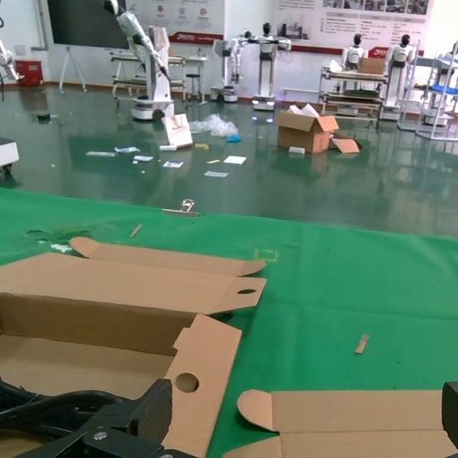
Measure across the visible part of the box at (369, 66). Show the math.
Real span ≈ 34.9 cm
Edge pixels: (358, 66), (384, 66)
Span in the image = 384 − 358 = 26 px
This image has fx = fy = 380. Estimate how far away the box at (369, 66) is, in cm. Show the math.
Depth = focal length × real span / span in the image = 380 × 34.9 / 26 = 510.1 cm
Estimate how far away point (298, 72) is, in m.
5.48
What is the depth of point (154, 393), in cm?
13.4
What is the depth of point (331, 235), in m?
0.70
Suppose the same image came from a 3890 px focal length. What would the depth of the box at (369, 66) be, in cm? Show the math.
Depth = focal length × real span / span in the image = 3890 × 34.9 / 26 = 5221.6 cm
